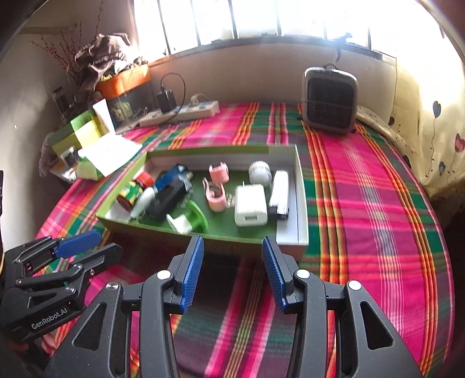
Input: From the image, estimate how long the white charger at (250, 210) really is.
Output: 1.8 in
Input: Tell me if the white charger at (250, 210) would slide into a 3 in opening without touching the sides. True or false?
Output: true
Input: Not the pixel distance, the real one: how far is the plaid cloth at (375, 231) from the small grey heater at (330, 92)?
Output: 10.4 in
